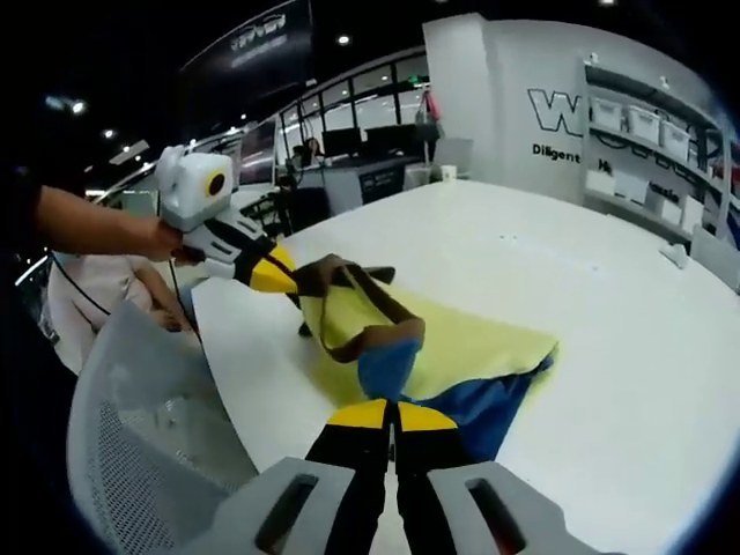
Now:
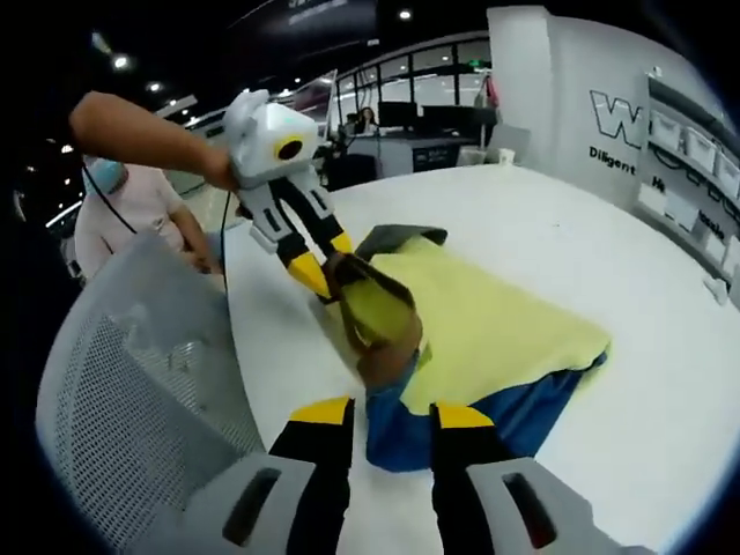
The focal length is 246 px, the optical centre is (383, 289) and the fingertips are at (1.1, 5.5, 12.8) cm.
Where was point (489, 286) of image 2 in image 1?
[439, 314]
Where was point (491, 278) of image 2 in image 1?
[441, 306]
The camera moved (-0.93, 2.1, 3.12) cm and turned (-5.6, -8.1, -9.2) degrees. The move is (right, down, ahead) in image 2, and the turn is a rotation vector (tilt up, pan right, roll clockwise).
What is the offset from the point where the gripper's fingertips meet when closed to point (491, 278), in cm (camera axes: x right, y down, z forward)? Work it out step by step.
Same point in image 1: (441, 306)
Lens distortion: too large to triangulate
Depth ≈ 28.1 cm
Right of the camera ≈ 13.3 cm
Down from the camera ≈ -1.4 cm
From the fingertips = (right, down, depth) - fingertips = (13.3, -1.4, 28.1) - (1.1, 5.5, 12.8) = (12.2, -6.9, 15.3) cm
If I closed now, would that point be between the fingertips? no
